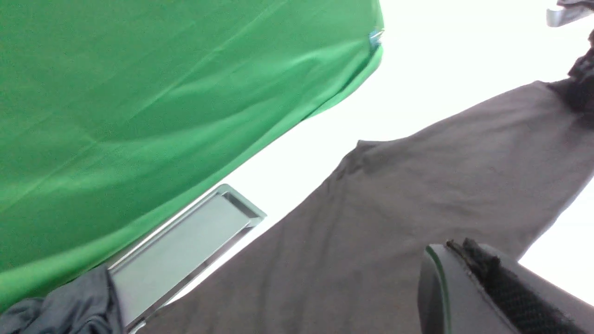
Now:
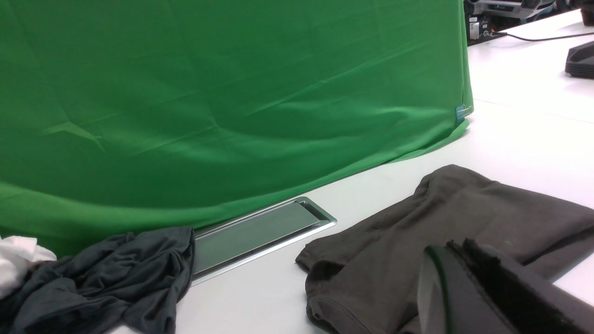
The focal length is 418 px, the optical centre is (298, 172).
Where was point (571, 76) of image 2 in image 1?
out of view
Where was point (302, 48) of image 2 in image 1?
[181, 14]
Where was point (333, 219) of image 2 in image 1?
[263, 214]
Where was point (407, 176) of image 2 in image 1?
[331, 136]
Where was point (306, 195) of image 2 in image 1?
[226, 180]
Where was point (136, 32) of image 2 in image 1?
out of view
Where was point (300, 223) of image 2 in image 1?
[231, 227]
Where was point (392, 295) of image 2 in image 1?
[347, 319]
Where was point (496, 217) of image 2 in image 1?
[431, 187]
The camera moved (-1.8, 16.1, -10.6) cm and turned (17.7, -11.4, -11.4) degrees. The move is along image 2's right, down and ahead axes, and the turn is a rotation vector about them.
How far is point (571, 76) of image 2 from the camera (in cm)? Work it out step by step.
Match in image 1: out of view, so can't triangulate
Depth by eye ≈ 109.2 cm
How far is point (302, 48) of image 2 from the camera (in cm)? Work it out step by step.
Match in image 1: (181, 14)
Lens distortion: small
With the camera's turn undone = (181, 14) rotated by (-17.7, 11.4, 11.4) degrees = (290, 142)
Shift in y = 142 - 48 = 94 px
Pixels from centre = 142 - 172 = -30 px
Depth = (focal length * move down - pixels from centre * move ahead) / shift = (418 * 16.1 - (-30) * (-10.6)) / 94 = (6729.8 - 318) / 94 = 6411.8 / 94 = 68.2 cm
